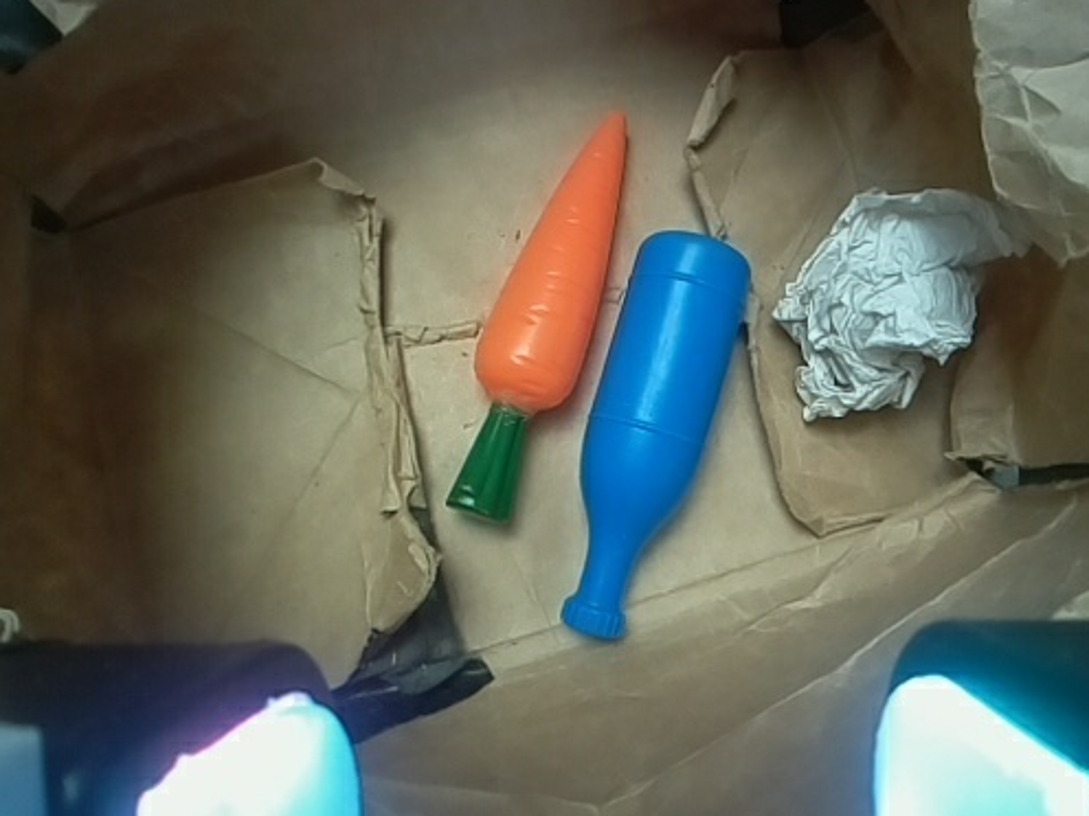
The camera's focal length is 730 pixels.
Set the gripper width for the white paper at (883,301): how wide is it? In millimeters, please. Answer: 42
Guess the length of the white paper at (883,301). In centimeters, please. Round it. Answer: 7
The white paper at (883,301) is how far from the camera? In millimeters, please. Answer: 180
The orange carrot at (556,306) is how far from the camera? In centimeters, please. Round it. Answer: 20
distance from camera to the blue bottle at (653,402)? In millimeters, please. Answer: 190
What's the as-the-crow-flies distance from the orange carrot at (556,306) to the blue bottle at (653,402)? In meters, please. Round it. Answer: 0.04
